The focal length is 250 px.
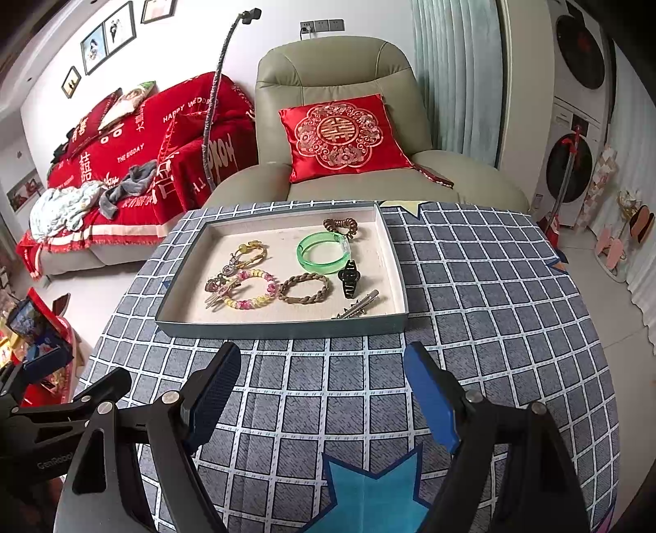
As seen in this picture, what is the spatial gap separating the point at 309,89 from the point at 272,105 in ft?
0.57

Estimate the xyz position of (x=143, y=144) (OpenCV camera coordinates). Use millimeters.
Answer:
(-1157, -887, 1156)

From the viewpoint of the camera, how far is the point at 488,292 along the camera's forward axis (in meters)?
0.27

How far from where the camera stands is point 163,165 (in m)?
0.72

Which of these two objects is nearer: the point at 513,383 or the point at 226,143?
the point at 513,383

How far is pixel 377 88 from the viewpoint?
32.19 inches

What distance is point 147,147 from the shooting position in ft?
3.83

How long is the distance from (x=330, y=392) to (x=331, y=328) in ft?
0.20

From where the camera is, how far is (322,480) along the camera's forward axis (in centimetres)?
16.2

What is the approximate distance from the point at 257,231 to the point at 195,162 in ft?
2.00

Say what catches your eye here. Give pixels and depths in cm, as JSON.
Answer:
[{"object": "tabletop", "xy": [471, 287], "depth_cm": 28.2}, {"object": "tray", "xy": [283, 326], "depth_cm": 24.2}]

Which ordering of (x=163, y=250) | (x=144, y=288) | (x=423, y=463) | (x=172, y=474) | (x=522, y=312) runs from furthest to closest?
1. (x=163, y=250)
2. (x=144, y=288)
3. (x=522, y=312)
4. (x=423, y=463)
5. (x=172, y=474)

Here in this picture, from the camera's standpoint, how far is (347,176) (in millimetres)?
739

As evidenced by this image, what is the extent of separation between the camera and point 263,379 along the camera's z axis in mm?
234

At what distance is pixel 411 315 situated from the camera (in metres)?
0.27

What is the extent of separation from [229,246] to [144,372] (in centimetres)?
23.3

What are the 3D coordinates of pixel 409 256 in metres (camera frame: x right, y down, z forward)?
(0.121, -0.034, 0.333)
